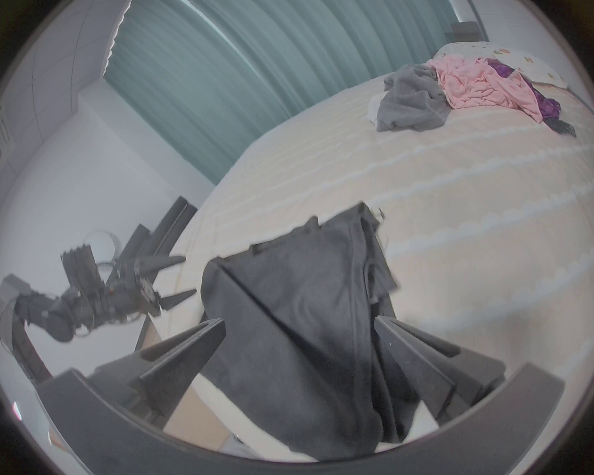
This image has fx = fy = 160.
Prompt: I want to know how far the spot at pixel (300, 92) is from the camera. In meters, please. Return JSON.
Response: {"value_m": 1.151}

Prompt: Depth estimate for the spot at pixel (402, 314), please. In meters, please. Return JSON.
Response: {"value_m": 0.117}

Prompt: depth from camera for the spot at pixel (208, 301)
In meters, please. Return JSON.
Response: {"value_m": 0.243}

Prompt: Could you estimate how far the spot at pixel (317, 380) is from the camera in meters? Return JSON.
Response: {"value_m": 0.108}

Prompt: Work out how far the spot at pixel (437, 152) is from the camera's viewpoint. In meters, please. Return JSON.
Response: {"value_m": 0.178}

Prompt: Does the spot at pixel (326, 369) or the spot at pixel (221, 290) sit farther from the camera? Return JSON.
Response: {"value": "spot at pixel (221, 290)"}

